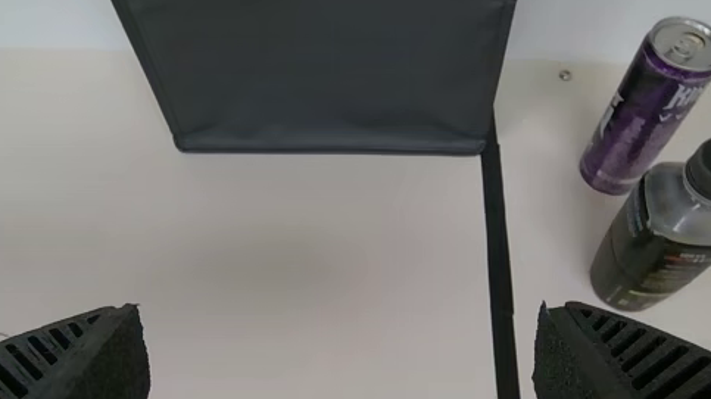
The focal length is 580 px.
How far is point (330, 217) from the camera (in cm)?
51.7
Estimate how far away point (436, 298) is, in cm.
48.5
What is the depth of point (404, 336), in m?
0.47
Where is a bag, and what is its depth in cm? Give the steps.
Location: (329, 55)
Edge pixels: (131, 43), (505, 43)
Span in pixels = 505 - 131 = 374 px
Physical span ~ 28.9 cm
Distance = focal length * physical span / span in pixels = 580 * 28.9 / 374 = 44.8 cm
